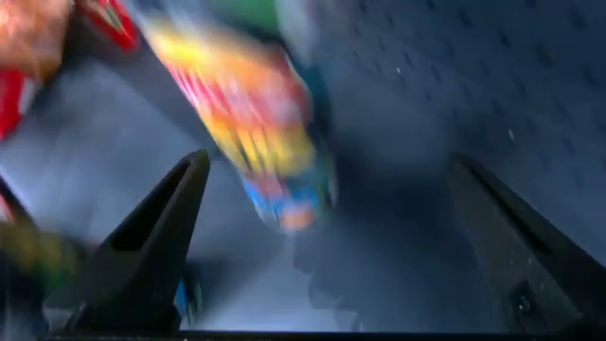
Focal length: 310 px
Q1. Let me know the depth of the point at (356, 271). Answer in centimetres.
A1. Roughly 21.4 cm.

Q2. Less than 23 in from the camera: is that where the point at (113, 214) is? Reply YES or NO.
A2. YES.

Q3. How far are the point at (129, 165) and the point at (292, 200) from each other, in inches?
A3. Roughly 6.5 in.

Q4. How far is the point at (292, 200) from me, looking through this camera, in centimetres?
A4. Roughly 17.1 cm.

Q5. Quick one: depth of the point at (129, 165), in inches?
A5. Roughly 10.2 in.

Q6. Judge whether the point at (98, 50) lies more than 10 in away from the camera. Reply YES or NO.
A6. YES.

